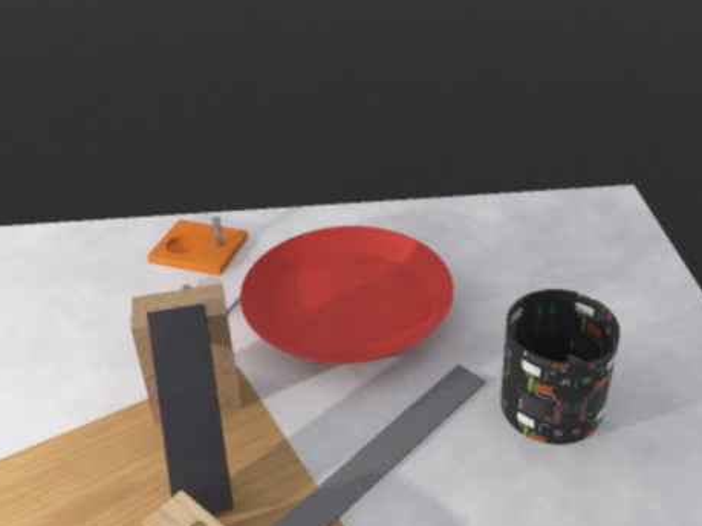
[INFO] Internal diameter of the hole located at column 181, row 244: 3.5 cm
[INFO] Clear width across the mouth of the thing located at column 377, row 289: 21.9 cm
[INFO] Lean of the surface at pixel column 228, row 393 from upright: 0 degrees
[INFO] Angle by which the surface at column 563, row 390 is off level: 89 degrees
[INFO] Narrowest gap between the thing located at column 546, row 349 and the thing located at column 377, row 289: 7.9 cm
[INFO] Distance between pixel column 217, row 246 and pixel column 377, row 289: 19.8 cm
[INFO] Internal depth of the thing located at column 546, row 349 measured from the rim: 9.6 cm
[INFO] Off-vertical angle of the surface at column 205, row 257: 89 degrees
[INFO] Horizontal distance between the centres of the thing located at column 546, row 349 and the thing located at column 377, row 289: 23.7 cm
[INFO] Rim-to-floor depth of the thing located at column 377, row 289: 2.2 cm
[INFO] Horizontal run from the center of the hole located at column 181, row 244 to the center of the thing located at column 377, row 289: 22.2 cm
